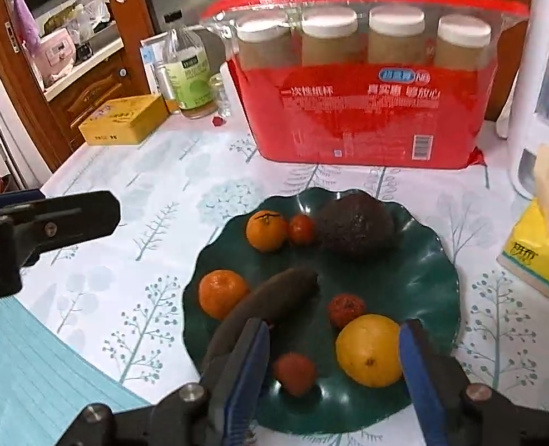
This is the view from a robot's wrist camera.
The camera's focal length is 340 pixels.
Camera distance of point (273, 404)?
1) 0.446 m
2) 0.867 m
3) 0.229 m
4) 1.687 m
3)

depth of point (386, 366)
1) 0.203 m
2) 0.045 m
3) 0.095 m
1)

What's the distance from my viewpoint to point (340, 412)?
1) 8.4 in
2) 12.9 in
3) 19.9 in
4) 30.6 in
1)

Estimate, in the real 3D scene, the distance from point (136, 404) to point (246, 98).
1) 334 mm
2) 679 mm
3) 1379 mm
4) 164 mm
1)

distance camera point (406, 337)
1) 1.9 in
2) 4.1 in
2)

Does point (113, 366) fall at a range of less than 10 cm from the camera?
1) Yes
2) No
2)

